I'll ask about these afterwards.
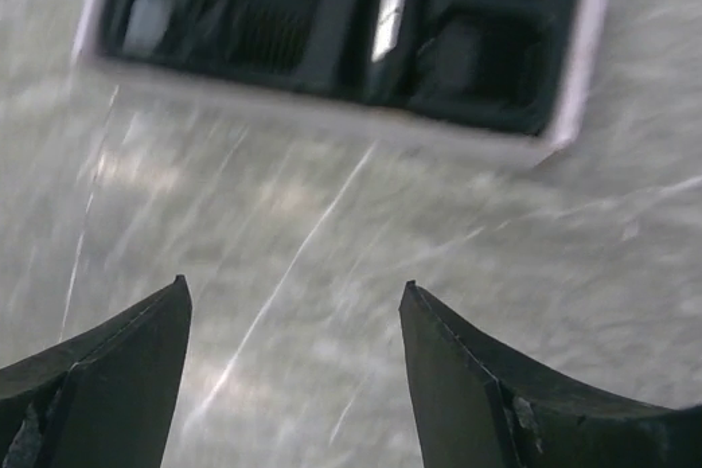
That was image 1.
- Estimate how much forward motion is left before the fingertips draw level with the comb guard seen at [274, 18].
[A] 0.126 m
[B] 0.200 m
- B
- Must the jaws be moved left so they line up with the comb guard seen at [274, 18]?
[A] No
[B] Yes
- B
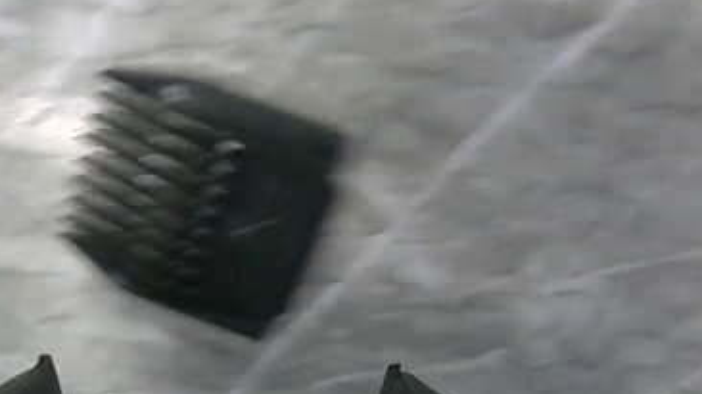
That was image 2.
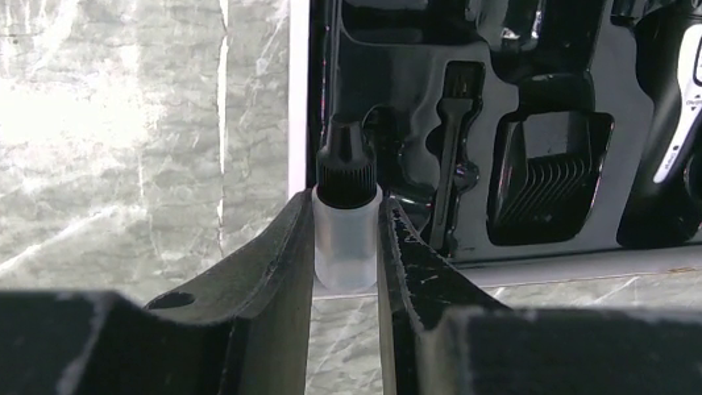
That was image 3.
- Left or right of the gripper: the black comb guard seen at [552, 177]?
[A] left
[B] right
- B
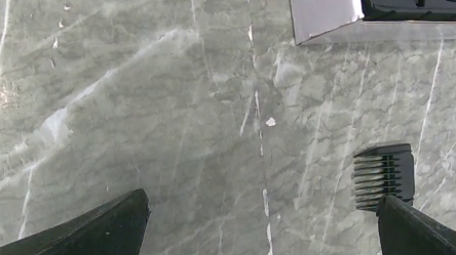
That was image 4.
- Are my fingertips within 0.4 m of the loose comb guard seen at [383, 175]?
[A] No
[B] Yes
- B
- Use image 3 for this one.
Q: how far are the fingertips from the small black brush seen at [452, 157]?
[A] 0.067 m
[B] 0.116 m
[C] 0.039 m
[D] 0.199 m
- A
